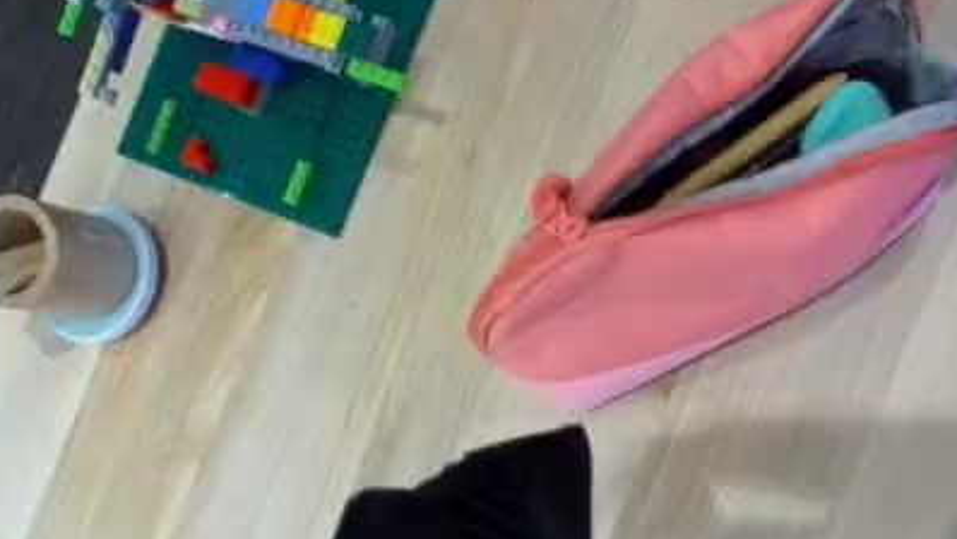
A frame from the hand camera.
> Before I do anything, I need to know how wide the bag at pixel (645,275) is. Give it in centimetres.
10 centimetres
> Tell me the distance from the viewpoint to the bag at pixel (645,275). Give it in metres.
0.34 metres
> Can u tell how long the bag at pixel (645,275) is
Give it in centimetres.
22 centimetres
